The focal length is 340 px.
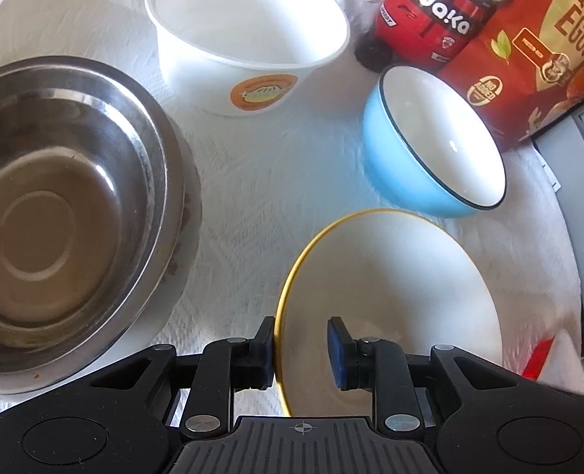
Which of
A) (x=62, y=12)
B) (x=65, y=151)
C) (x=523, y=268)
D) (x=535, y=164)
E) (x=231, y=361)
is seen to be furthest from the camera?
(x=535, y=164)

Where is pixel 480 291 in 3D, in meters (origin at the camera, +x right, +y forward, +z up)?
(0.115, 0.182, -0.033)

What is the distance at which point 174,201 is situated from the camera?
14.3 centimetres

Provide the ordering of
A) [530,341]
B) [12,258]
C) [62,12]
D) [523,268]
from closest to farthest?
[12,258]
[62,12]
[530,341]
[523,268]

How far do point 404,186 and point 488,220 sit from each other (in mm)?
175

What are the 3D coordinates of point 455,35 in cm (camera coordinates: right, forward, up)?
(16.3, 26.8, 20.5)

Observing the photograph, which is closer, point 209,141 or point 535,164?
point 209,141

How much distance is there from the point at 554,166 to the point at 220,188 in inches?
19.24

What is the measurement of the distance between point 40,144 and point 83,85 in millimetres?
48

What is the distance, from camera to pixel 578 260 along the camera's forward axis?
339mm

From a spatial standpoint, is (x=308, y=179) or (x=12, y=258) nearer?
(x=12, y=258)

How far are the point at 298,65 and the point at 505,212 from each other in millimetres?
322

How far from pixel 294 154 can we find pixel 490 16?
254 mm

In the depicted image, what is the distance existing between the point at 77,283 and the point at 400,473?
17.6 cm

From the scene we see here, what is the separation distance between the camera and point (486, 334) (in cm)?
17.4

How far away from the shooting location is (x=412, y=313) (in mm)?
195

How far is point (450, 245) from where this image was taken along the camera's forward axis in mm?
186

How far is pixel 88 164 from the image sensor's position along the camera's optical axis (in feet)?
0.579

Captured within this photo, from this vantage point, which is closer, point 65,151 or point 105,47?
point 65,151

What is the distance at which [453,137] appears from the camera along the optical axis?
11.42 inches

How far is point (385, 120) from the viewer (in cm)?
21.8

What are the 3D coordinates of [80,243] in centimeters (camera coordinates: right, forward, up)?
(-11.9, 16.4, -0.3)

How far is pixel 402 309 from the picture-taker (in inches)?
7.69
